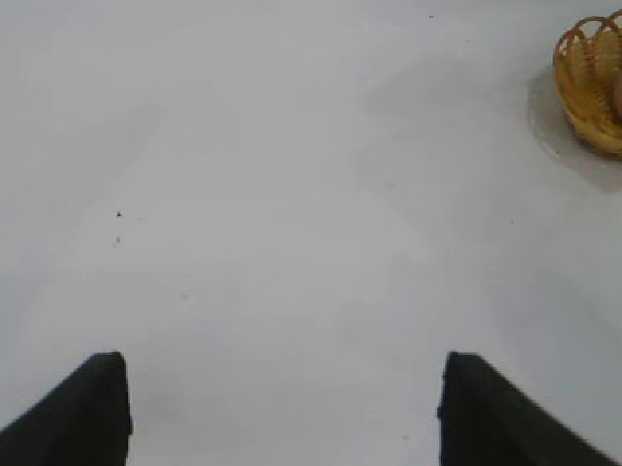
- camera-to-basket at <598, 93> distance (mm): 466
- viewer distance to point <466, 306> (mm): 393
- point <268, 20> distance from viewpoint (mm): 535
